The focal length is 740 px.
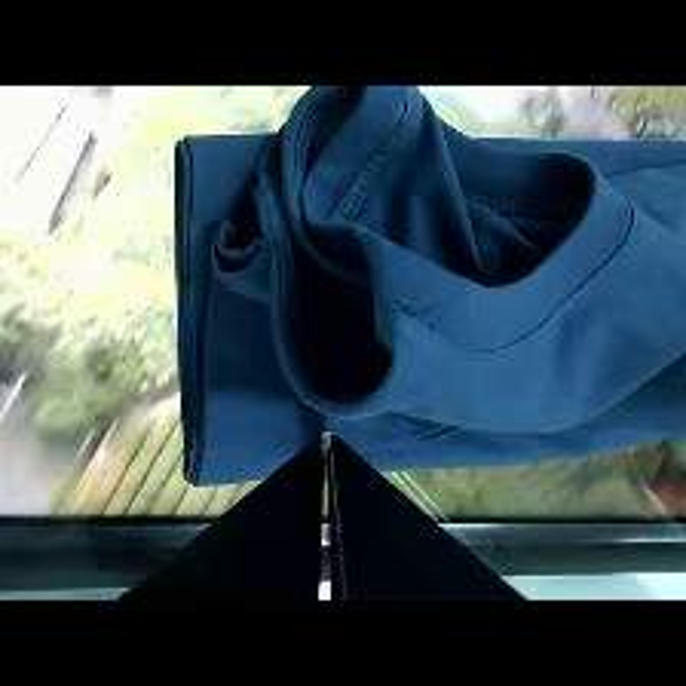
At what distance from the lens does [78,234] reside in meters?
0.31

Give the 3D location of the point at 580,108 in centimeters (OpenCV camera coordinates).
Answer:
(12.5, -11.9, 35.4)

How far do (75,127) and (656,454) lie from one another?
0.36 metres

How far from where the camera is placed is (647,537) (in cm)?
45.1

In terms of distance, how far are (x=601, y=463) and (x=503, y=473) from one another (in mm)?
65

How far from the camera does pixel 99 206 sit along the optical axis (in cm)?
30.5

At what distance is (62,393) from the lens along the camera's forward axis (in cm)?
32.6

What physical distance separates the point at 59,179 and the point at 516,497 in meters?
0.29

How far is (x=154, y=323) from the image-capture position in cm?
32.8

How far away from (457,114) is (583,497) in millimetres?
233

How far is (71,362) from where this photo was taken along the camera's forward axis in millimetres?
323

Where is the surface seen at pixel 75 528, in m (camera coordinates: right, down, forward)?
(-0.114, 0.081, 0.344)

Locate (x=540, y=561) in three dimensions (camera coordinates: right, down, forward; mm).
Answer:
(128, 120, 426)

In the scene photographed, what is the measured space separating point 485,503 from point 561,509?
52mm

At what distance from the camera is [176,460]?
1.152ft

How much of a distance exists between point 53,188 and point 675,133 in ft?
0.99

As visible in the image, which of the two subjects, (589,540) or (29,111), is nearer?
(29,111)

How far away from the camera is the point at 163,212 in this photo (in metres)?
0.31

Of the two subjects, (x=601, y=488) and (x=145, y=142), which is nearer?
(x=145, y=142)

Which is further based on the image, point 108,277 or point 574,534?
point 574,534

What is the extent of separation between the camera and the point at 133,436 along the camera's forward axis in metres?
0.34
